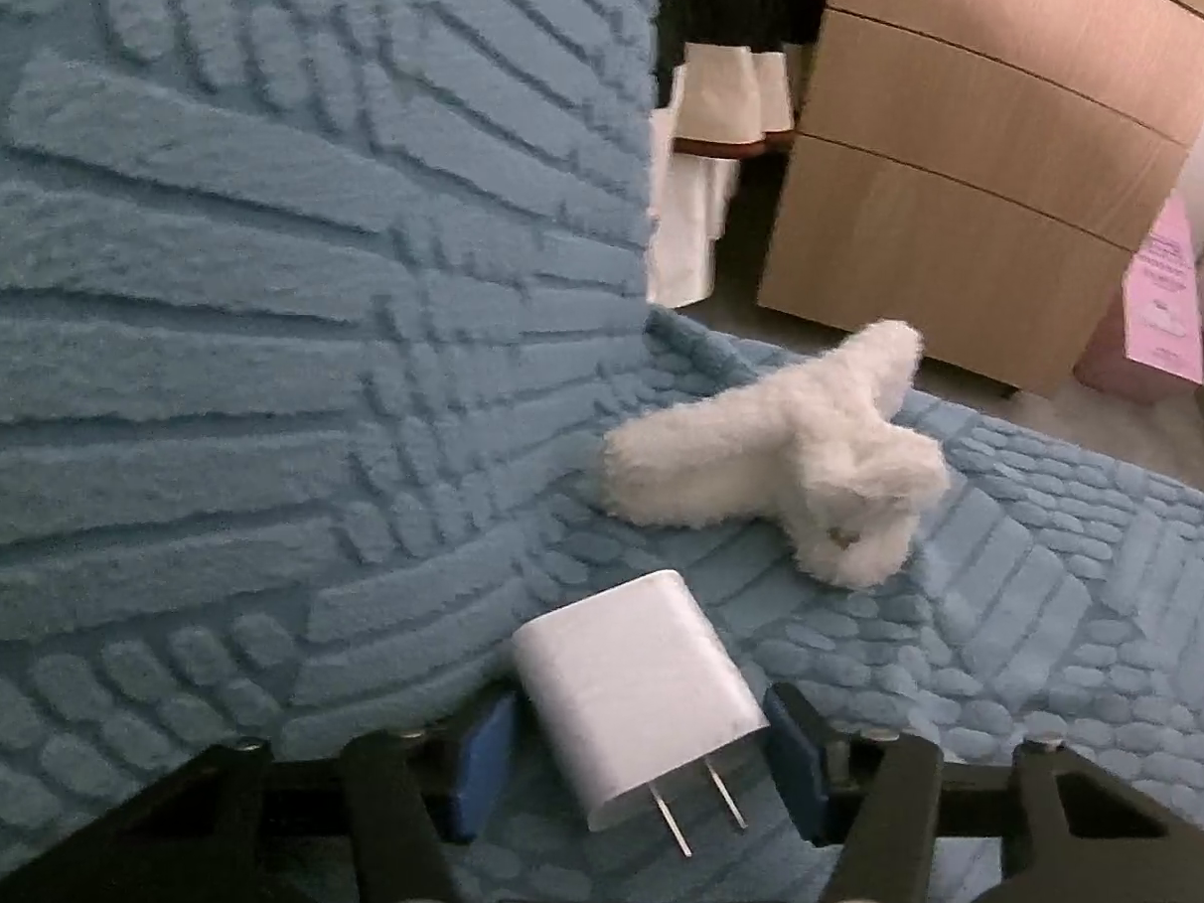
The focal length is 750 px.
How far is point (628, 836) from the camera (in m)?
0.150
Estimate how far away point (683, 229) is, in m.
0.516
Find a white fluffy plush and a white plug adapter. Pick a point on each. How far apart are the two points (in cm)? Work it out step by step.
White fluffy plush: pixel (786, 459), depth ~ 18.0 cm
White plug adapter: pixel (637, 702), depth ~ 13.5 cm
Offset across the image ~ 6.1 cm
Depth offset = 18.0 - 13.5 = 4.5 cm
Distance = sqrt(offset across the image**2 + depth offset**2) = sqrt(6.1**2 + 4.5**2) = 7.6 cm
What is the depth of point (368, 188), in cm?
9.1
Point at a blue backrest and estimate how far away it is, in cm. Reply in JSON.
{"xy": [200, 250], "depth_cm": 6.7}
